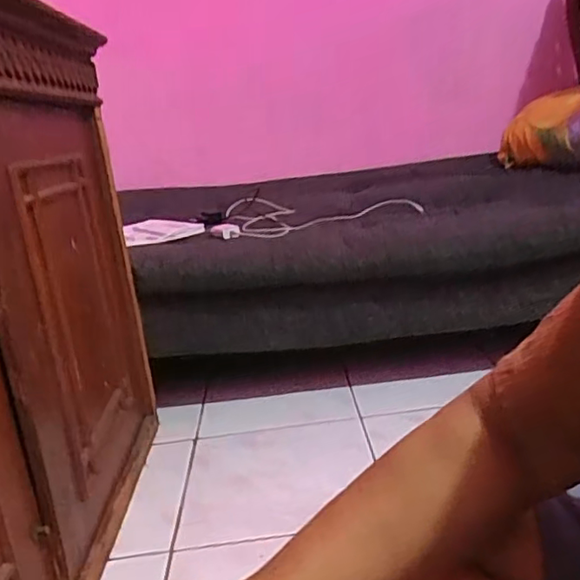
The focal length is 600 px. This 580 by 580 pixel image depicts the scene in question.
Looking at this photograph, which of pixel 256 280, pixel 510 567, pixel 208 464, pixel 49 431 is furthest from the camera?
pixel 256 280

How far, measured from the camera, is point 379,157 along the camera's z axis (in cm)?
201.1

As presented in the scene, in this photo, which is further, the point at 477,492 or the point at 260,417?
the point at 260,417

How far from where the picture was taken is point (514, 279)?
1.09 meters

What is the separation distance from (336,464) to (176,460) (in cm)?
27.6

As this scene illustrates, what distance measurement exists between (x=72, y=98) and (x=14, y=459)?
0.50 m

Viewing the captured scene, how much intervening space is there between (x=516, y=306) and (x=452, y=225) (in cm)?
24.9

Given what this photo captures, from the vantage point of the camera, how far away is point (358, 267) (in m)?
1.07

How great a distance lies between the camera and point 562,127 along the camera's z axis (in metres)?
1.66

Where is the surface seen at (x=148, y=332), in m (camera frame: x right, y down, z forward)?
(-0.253, 0.077, 1.086)

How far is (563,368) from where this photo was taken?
36.8 centimetres

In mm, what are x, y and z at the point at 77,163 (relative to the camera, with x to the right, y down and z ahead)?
(-308, -183, 878)

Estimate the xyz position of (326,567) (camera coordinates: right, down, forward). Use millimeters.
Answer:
(23, 176, 384)

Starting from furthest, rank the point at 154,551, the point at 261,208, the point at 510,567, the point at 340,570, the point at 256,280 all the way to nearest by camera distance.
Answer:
the point at 261,208 → the point at 256,280 → the point at 154,551 → the point at 510,567 → the point at 340,570

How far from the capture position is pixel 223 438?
1074mm

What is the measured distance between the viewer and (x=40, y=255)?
2.315 feet

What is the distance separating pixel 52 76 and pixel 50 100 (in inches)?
1.19

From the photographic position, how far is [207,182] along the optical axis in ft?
6.27

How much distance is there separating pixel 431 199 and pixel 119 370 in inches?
35.40

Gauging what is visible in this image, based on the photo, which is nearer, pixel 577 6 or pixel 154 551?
pixel 154 551

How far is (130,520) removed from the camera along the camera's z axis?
84.3cm

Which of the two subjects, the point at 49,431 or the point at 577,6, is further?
the point at 577,6

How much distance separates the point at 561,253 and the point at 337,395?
48.6cm
